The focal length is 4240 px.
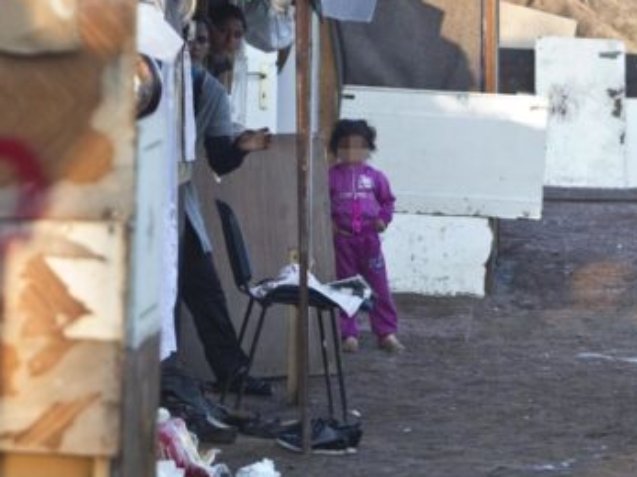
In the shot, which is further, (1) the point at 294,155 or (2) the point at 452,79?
(2) the point at 452,79

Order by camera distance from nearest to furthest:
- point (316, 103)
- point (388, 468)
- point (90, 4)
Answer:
point (90, 4), point (388, 468), point (316, 103)

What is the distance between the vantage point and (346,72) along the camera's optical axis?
103ft

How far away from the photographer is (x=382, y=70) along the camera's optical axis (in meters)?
31.7

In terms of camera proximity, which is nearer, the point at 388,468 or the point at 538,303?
the point at 388,468

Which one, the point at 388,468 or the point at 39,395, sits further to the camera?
the point at 388,468

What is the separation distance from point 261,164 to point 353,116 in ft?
25.7

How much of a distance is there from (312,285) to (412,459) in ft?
4.16

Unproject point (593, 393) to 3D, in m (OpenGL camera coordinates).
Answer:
(1.46, -0.83, -22.56)

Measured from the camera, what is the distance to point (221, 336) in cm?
2094

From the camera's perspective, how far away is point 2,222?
37.9 feet

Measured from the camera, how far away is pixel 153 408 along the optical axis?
1281cm

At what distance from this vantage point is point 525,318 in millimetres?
28686

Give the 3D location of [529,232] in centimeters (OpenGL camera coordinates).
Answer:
(175, 5, -3523)

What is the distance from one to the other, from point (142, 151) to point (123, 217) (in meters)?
0.51

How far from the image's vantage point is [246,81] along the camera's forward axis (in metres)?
25.2

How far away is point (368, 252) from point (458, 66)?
6359 mm

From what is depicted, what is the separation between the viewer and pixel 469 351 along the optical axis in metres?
25.9

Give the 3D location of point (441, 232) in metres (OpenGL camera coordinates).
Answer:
(0.88, 0.05, -30.18)

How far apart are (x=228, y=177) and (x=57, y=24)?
10.8 meters

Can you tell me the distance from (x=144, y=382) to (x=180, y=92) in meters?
7.01

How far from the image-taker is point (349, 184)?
25375 millimetres

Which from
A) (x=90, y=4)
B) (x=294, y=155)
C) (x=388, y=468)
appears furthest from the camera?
(x=294, y=155)
